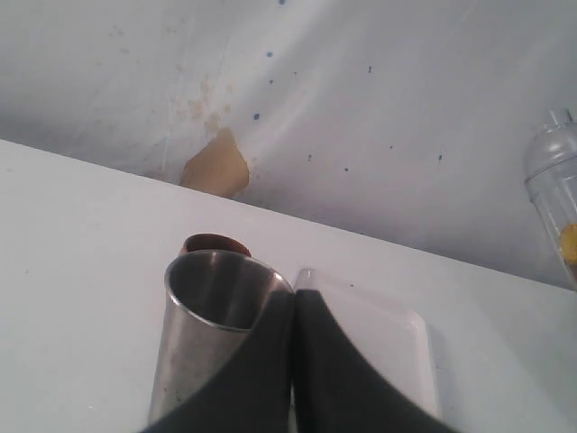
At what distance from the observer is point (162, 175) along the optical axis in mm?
794

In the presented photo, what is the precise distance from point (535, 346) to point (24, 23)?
0.878m

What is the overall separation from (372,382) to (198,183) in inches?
29.52

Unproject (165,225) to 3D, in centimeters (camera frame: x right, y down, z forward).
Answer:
(-16.5, 4.0, 60.3)

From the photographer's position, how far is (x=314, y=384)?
7.4 centimetres

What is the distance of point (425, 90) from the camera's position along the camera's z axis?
2.525 feet

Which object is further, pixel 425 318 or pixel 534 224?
pixel 534 224

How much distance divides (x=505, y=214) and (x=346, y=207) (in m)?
0.315

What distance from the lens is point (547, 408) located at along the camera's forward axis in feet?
1.606

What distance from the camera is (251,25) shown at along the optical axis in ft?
2.348

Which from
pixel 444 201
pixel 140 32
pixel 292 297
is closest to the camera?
pixel 292 297

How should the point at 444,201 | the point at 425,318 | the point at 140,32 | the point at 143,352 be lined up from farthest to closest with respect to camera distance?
1. the point at 444,201
2. the point at 140,32
3. the point at 425,318
4. the point at 143,352

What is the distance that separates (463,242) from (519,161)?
0.185m

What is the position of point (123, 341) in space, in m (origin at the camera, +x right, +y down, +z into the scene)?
(-0.144, 0.128, 0.395)

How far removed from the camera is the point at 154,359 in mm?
387

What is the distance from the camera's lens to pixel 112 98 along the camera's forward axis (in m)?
0.738

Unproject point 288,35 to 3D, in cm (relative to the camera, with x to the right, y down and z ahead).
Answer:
(0.3, -26.2, 72.4)

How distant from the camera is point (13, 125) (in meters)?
0.738

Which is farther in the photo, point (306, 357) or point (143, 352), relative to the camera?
point (143, 352)

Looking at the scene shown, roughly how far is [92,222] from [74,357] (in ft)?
0.745

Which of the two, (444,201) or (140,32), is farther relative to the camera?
(444,201)

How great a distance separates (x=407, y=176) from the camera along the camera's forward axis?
0.830 meters

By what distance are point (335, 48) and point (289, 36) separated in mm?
78
